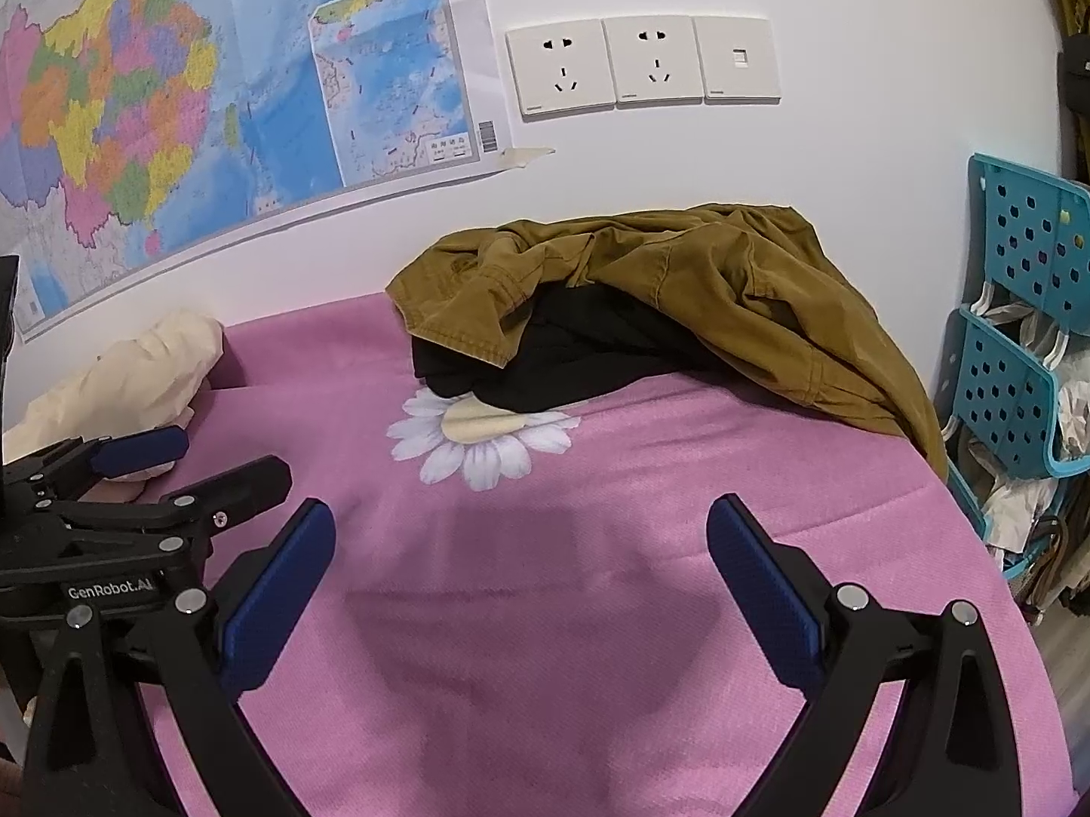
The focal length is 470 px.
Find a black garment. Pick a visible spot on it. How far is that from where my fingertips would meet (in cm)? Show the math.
Where the fingertips would meet: pixel (519, 507), depth ≈ 12.9 cm
Black garment: pixel (593, 339), depth ≈ 32.3 cm
Ahead = object depth - fingertip depth = 32.3 - 12.9 = 19.4 cm
Right of the fingertips ≈ 5.3 cm
Down from the fingertips ≈ -6.4 cm
Distance = sqrt(ahead^2 + right^2 + down^2) = sqrt(19.4^2 + 5.3^2 + (-6.4)^2) = 21.1 cm
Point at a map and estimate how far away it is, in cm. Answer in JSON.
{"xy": [207, 60], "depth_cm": 31.9}
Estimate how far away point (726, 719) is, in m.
0.134
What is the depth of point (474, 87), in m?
0.359
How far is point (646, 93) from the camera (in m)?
0.355
